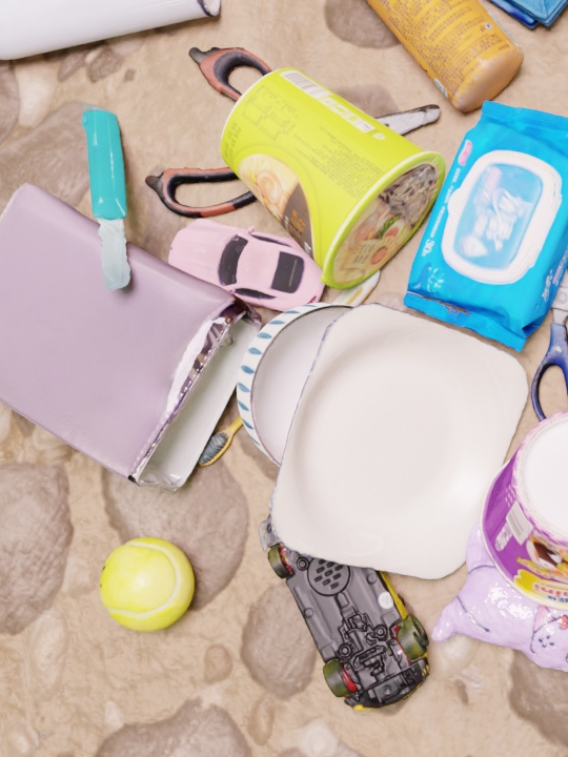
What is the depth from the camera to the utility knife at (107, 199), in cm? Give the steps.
Opposite edges: (100, 108), (120, 289)
Actual span across the view: about 12.9 cm
Span in pixels = sqrt((120 - 100)^2 + (289 - 108)^2) = 182 px
Focal length: about 970 px
Depth = focal length * actual span / span in pixels = 970 * 12.9 / 182 = 68.8 cm
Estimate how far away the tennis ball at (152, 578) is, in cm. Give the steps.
Opposite edges: (99, 585), (195, 585)
Actual span across the view: about 6.7 cm
Span in pixels = 195 - 99 = 96 px
Depth = focal length * actual span / span in pixels = 970 * 6.7 / 96 = 67.7 cm
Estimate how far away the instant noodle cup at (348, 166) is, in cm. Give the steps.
Opposite edges: (225, 123), (415, 234)
Actual span across the view: about 14.7 cm
Span in pixels = sqrt((415 - 225)^2 + (234 - 123)^2) = 220 px
Depth = focal length * actual span / span in pixels = 970 * 14.7 / 220 = 64.8 cm
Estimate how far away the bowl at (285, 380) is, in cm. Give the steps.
Opposite edges: (346, 304), (272, 462)
Actual span across the view: about 11.7 cm
Span in pixels = sqrt((346 - 272)^2 + (462 - 304)^2) = 174 px
Depth = focal length * actual span / span in pixels = 970 * 11.7 / 174 = 65.2 cm
